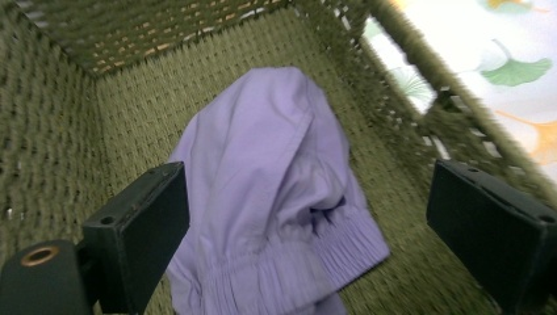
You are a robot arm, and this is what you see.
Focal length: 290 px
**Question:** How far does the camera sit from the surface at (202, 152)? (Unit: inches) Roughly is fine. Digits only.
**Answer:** 9

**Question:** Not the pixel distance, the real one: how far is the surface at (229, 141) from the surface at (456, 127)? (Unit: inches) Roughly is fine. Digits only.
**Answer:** 6

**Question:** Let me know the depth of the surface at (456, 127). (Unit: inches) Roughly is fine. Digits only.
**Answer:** 6

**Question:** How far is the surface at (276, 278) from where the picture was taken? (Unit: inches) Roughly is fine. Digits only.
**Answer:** 7

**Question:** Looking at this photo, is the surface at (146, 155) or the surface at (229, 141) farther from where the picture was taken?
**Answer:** surface at (146, 155)

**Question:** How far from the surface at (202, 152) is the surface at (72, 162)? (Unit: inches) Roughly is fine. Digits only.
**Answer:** 4

